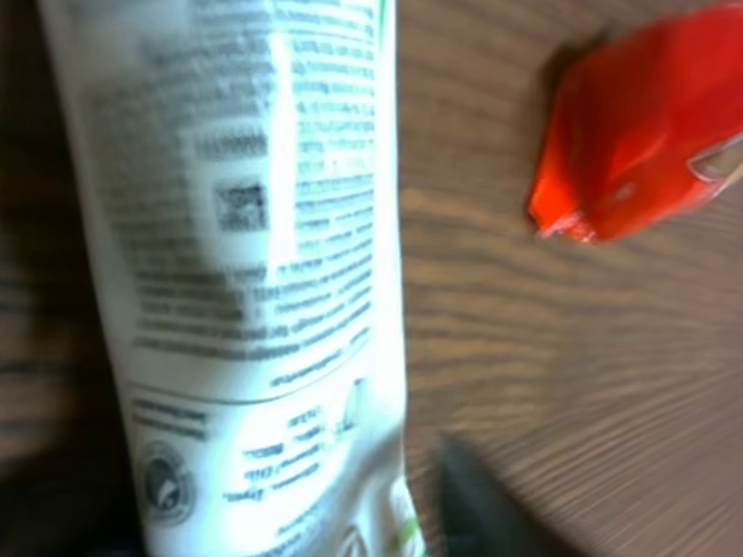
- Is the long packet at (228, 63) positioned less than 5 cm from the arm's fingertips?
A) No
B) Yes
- A)
